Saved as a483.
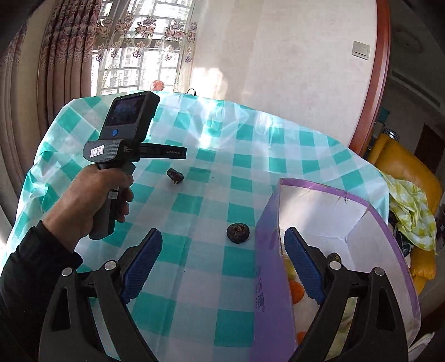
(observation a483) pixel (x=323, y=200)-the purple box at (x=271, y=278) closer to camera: purple box at (x=271, y=278)
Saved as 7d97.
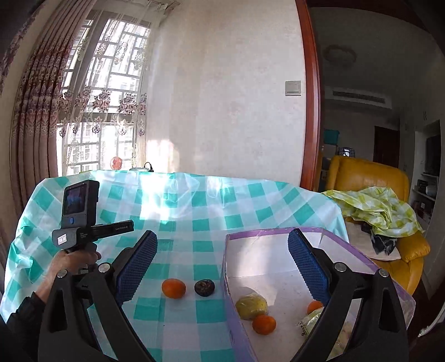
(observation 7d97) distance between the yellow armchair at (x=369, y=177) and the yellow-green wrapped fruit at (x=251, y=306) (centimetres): 134.6
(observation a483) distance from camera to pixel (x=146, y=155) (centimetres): 21.6
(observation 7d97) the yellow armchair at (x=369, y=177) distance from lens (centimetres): 97.6
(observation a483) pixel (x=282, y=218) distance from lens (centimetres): 31.8
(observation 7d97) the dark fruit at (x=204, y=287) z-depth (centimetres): 28.5
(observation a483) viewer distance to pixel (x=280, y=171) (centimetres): 51.2
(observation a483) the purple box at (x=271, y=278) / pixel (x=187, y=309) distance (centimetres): 12.0
